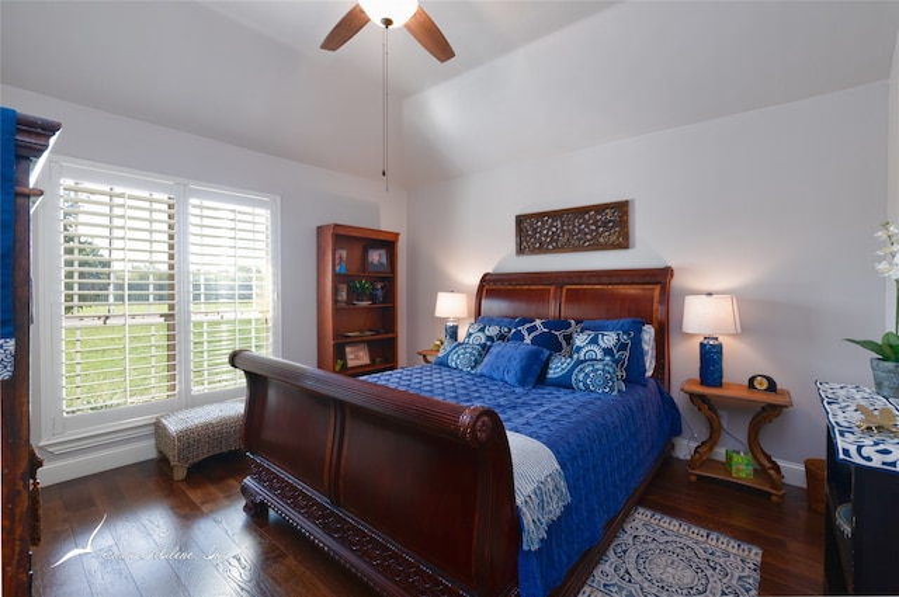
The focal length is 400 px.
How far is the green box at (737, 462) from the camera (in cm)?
272.5
